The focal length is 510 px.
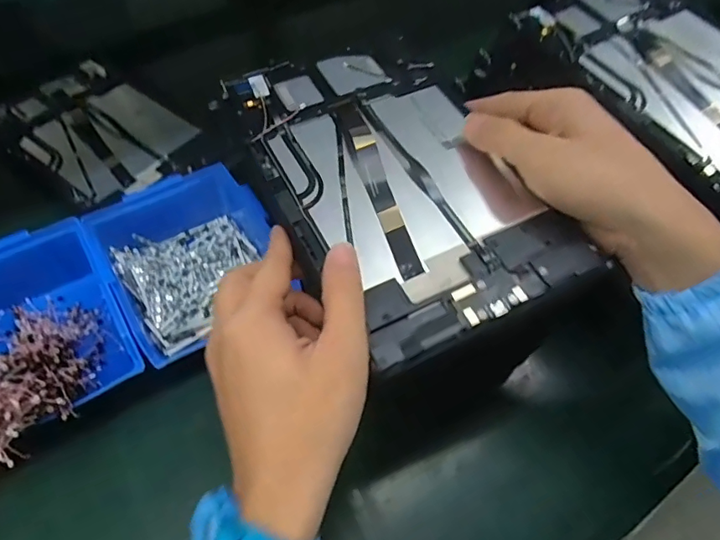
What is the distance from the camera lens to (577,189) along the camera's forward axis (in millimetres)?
285

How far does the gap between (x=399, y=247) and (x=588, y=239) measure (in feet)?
0.371

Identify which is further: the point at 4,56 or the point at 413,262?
the point at 4,56

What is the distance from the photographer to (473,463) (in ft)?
1.220

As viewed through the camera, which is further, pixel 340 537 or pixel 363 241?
pixel 340 537

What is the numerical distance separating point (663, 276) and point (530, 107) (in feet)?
0.410

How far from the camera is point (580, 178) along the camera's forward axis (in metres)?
0.284

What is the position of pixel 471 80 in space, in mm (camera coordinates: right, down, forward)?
(97, -165, 444)

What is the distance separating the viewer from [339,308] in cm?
25.3

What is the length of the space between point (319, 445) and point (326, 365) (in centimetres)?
3.5

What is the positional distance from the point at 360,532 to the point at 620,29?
0.423m

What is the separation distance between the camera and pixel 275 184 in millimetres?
314

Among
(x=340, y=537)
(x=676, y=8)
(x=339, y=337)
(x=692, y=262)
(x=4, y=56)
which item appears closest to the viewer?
(x=339, y=337)

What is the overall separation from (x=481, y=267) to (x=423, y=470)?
170mm

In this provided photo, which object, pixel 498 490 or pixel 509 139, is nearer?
pixel 509 139

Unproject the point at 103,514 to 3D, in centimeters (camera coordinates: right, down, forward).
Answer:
(-17.7, 16.9, 35.3)

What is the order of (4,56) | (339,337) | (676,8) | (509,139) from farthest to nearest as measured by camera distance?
(4,56)
(676,8)
(509,139)
(339,337)

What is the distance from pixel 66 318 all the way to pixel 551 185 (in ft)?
1.212

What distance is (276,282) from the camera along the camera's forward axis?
0.265 m

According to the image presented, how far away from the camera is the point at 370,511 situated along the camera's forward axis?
0.351 metres

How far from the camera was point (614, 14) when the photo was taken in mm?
414

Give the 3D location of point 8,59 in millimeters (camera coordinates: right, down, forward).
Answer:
(-747, -449, 1088)

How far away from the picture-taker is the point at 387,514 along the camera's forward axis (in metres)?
0.350
